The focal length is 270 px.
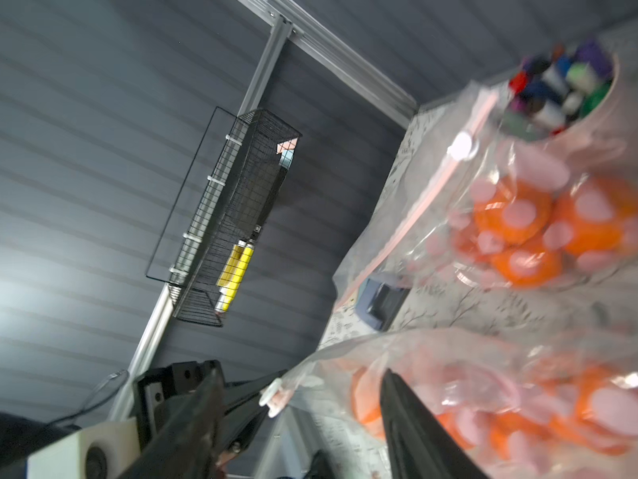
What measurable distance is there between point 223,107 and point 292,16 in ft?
0.76

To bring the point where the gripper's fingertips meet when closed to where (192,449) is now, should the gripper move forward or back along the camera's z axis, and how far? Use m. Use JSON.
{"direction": "back", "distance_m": 0.027}

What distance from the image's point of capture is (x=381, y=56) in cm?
59.7

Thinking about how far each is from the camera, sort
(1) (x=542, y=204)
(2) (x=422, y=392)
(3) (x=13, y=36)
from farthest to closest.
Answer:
(3) (x=13, y=36), (1) (x=542, y=204), (2) (x=422, y=392)

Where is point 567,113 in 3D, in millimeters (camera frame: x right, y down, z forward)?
(231, -109, 259)

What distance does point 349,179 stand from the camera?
27.69 inches

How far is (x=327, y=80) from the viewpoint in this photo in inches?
25.36

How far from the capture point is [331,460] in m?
0.51

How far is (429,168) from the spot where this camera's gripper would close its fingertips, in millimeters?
203

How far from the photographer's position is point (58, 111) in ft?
1.52

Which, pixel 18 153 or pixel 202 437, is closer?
pixel 202 437

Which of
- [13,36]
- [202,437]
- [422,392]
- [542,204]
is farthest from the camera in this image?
[13,36]

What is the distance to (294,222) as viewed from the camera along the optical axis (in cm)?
66.4

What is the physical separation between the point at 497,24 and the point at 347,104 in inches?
12.46

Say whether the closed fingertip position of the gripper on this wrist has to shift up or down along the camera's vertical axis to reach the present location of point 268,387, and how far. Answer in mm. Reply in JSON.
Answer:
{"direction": "down", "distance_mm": 43}

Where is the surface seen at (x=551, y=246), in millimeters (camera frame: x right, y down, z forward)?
(234, 6, 282)

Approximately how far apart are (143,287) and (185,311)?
0.10 metres

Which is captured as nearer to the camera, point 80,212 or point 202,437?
point 202,437

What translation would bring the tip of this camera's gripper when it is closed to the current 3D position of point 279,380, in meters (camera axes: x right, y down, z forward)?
(-0.023, 0.039, 0.085)

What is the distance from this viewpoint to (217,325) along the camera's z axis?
0.47 m

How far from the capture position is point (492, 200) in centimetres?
28.9

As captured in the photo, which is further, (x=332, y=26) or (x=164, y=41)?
(x=332, y=26)

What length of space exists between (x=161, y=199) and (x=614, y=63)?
66.4 centimetres

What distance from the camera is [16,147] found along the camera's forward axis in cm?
45.0

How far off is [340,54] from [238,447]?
69.5cm

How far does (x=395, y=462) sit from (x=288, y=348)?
2.171ft

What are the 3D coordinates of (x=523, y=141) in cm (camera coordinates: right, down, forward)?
(19.0, -8.5, 25.8)
